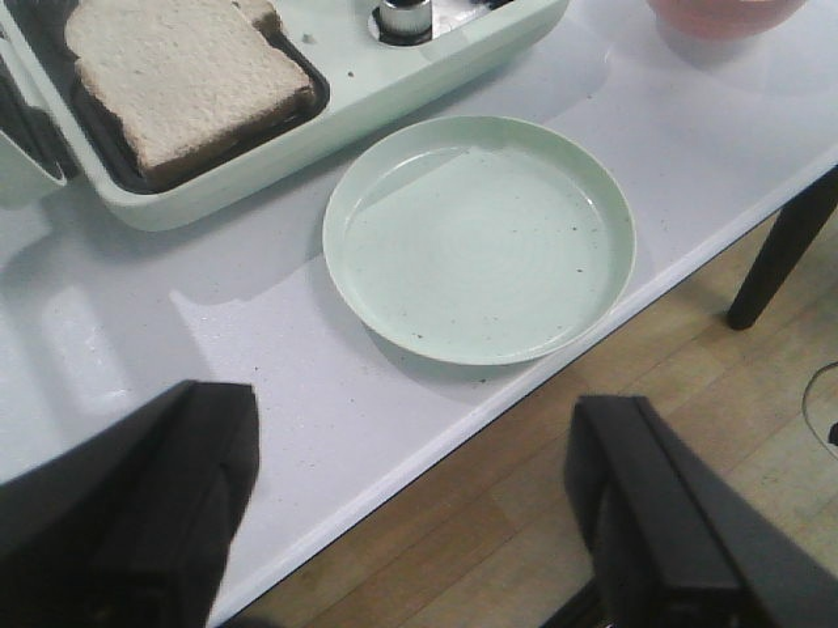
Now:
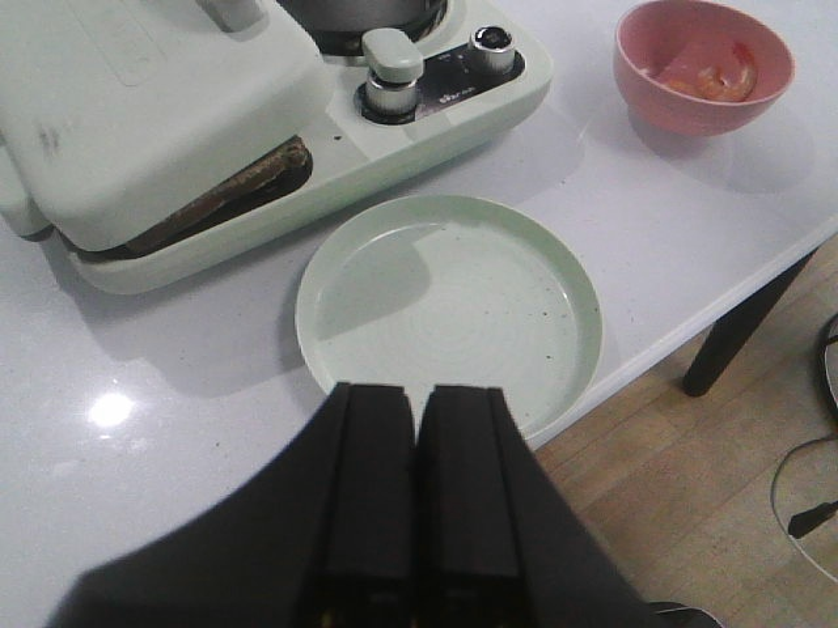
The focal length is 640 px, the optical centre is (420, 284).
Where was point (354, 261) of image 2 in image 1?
[378, 188]
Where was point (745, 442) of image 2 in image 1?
[794, 373]
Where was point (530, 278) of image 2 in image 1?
[558, 194]
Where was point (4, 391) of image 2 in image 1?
[50, 330]
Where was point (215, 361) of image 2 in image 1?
[248, 292]
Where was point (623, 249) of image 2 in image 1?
[655, 160]
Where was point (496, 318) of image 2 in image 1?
[524, 236]
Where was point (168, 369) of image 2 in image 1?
[203, 302]
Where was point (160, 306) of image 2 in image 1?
[191, 243]
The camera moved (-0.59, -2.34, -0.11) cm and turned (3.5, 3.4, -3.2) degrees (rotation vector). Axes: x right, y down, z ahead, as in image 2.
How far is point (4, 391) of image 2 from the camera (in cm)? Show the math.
Match in image 1: (50, 330)
Lens distortion: small
Corrected for the turn = (50, 330) rotated by (-3.5, -3.4, 3.2) degrees = (-8, 349)
Parallax in y = 349 − 391 = -42 px
Pixels from centre = 349 − 284 = 65 px
Depth = (focal length × move down − pixels from centre × move ahead) / parallax = (640 × (-2.34) − 65 × (-0.11)) / (-42) = (-1497.6 − (-7.15)) / (-42) = -1490.45 / (-42) = 35.5 cm
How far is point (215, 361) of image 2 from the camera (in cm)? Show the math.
Match in image 1: (248, 292)
Lens distortion: small
Corrected for the turn = (248, 292) rotated by (-3.5, -3.4, 3.2) degrees = (205, 321)
Parallax in y = 321 − 361 = -40 px
Pixels from centre = 321 − 284 = 37 px
Depth = (focal length × move down − pixels from centre × move ahead) / parallax = (640 × (-2.34) − 37 × (-0.11)) / (-40) = (-1497.6 − (-4.07)) / (-40) = -1493.53 / (-40) = 37.3 cm
